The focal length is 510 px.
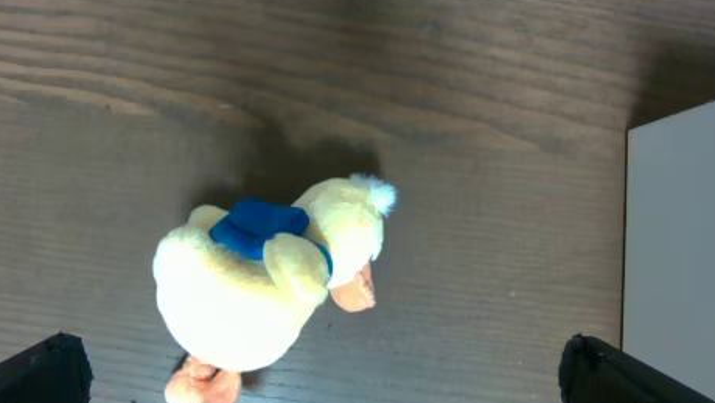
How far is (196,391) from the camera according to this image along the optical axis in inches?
9.51

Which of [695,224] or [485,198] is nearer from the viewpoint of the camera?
[695,224]

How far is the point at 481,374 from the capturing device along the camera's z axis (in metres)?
0.288

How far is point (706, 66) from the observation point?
32.3 cm

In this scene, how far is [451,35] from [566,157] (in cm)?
9.9

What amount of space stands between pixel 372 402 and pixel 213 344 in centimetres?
10.5

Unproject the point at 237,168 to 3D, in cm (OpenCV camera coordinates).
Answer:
(-6.8, -1.8, 27.9)

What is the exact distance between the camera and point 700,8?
32.6cm

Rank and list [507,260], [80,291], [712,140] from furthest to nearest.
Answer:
[507,260], [80,291], [712,140]

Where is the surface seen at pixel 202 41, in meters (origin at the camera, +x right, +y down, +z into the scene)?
(-0.090, -0.093, 0.283)

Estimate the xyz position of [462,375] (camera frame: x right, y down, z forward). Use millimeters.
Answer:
(57, 96, 287)

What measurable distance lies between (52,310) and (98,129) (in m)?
0.101

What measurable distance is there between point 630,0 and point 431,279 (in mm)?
213

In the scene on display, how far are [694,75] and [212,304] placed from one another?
1.029ft

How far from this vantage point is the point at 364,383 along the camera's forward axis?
0.917 ft

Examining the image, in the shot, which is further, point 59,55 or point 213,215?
point 59,55

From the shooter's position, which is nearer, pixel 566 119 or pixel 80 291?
pixel 80 291

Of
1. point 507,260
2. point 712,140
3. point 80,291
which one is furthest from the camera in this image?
point 507,260

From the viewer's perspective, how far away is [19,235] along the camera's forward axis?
0.261 m

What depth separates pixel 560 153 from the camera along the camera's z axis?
1.002 ft

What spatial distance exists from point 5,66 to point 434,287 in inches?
10.73

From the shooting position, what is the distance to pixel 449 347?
28.7 centimetres

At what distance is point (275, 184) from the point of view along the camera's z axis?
0.924 feet
